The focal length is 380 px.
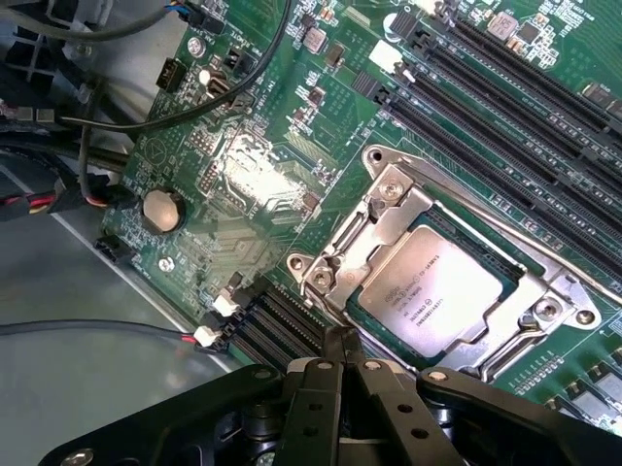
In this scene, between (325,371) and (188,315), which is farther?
(188,315)

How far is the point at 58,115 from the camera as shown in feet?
0.47

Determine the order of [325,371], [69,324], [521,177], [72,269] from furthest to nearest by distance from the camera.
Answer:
[72,269] > [69,324] > [521,177] > [325,371]

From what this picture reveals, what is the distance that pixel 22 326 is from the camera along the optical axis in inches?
5.61

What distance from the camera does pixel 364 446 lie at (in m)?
0.08

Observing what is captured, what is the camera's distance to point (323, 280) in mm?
160

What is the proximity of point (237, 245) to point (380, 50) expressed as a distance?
0.330 feet

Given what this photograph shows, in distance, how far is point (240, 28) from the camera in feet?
0.50

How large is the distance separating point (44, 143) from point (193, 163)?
0.306ft

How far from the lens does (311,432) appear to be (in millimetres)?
79

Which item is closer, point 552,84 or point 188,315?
point 552,84

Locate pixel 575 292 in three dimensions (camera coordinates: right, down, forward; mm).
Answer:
(93, 19, 133)

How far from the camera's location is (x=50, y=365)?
0.14 metres

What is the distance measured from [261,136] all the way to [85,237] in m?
0.11

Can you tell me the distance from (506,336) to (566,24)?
106 mm

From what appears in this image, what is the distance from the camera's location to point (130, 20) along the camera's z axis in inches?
7.30

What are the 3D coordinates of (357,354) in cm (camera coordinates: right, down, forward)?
(1.6, 4.0, 13.0)
